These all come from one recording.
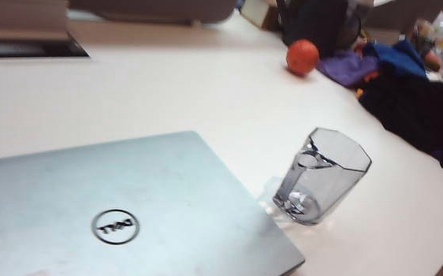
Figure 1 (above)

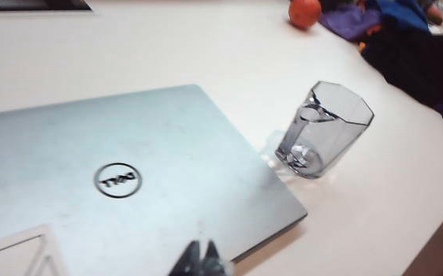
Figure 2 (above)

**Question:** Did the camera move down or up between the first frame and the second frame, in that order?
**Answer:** down

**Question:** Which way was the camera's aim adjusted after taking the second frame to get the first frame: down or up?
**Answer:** up

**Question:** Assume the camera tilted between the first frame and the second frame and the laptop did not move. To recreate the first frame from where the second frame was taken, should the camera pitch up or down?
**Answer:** up

